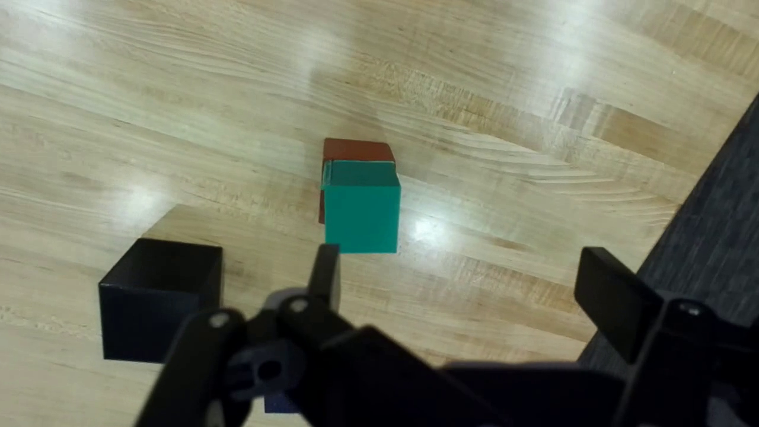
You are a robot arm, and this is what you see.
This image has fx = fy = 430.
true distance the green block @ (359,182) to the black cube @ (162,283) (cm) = 16.4
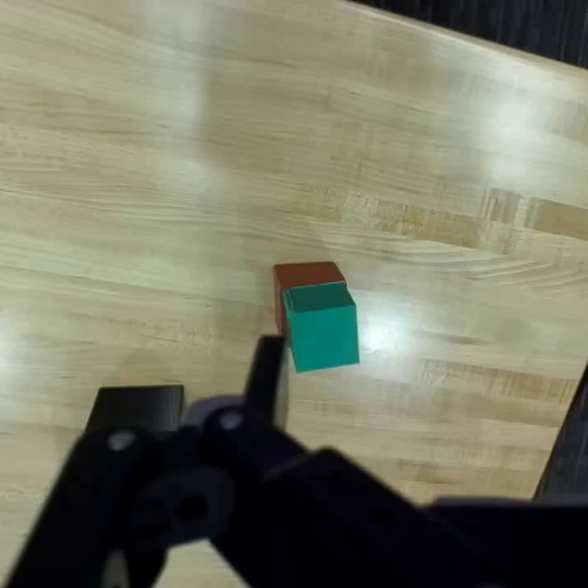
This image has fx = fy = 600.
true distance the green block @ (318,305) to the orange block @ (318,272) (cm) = 6.1
